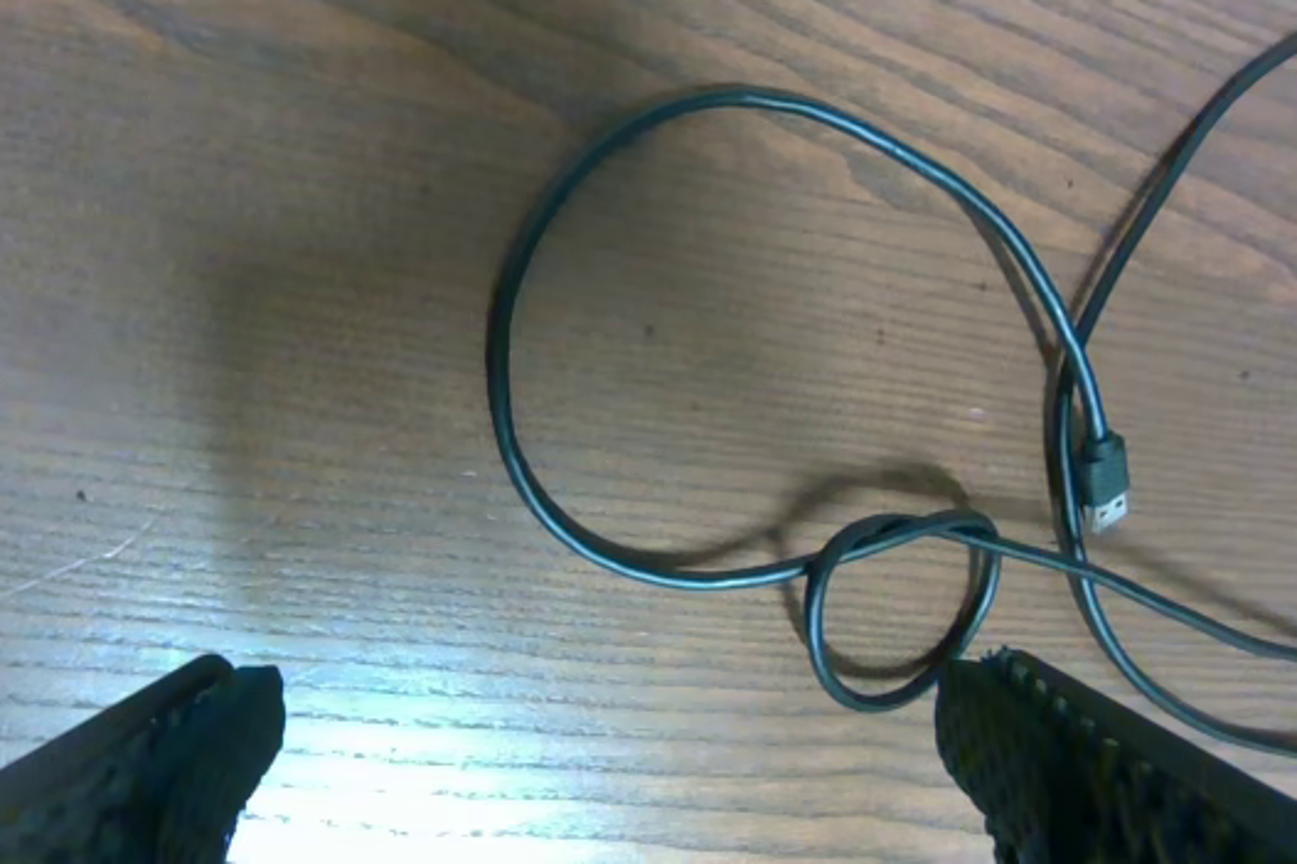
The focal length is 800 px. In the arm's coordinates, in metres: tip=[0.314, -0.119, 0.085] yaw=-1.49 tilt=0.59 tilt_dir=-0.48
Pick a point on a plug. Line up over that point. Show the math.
Plug: pixel (1106, 486)
Spot straight below the gripper: (469, 581)
Gap right in the picture ≈ 0.179 m
Gap up in the picture ≈ 0.021 m
Picture right, in the arm's axes = (cos(yaw), sin(yaw)) = (cos(-1.49), sin(-1.49)) = (0.081, -0.997)
Picture up, in the arm's axes = (-sin(yaw), cos(yaw)) = (0.997, 0.081)
Move = gap right × picture right + gap up × picture up = 0.179 × (0.081, -0.997) + 0.021 × (0.997, 0.081) = (0.035, -0.177) m
New position = tip + move = (0.314, -0.119) + (0.035, -0.177) = (0.349, -0.296) m
Length of the move = √(0.035² + (-0.177)²) = 0.180 m
Lined up already (within 0.02 m)? 0.180 ≥ 0.02, so no
